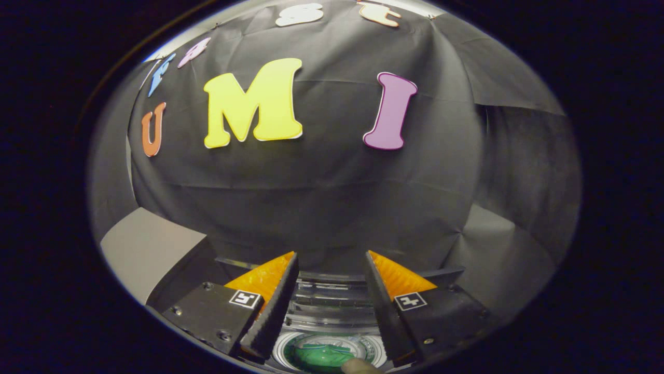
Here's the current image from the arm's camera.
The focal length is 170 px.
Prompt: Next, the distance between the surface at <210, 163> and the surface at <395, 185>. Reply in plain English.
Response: That's roughly 26.0 in.

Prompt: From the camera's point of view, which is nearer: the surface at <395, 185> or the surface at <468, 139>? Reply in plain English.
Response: Pretty sure it's the surface at <468, 139>.

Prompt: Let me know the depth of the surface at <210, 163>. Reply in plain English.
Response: The surface at <210, 163> sits about 18.2 in away.

